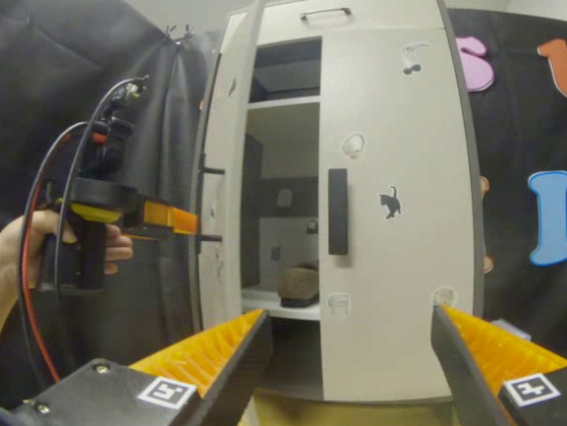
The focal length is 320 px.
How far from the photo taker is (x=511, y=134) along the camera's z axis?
0.72m

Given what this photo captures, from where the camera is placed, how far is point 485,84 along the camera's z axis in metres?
0.75

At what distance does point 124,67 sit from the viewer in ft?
2.76

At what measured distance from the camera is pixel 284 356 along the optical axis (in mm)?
709

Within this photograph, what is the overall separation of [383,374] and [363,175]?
0.42 metres

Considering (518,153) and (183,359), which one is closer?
(183,359)

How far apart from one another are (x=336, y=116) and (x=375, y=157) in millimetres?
117

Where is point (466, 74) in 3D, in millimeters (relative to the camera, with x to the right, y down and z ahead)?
(554, -489, 768)

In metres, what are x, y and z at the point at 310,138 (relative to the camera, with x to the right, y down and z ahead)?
(0.070, -0.232, 0.843)

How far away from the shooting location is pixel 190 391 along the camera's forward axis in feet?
0.25

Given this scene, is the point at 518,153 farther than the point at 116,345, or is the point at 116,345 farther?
the point at 116,345

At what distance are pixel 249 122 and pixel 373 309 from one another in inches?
21.70

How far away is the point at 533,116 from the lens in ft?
2.28

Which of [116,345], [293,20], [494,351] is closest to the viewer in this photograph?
[494,351]

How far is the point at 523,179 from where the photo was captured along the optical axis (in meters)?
0.72

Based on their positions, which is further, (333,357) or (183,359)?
(333,357)

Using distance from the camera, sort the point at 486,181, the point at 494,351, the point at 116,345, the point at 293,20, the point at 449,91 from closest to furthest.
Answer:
the point at 494,351 → the point at 449,91 → the point at 293,20 → the point at 486,181 → the point at 116,345

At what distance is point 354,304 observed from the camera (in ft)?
1.69

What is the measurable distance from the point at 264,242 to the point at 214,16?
2.27 meters

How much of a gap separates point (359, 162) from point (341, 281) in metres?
0.24

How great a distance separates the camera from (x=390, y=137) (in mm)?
504

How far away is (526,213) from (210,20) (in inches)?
104.53

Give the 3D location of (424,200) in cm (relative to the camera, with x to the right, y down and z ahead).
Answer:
(22.9, -2.1, 47.8)
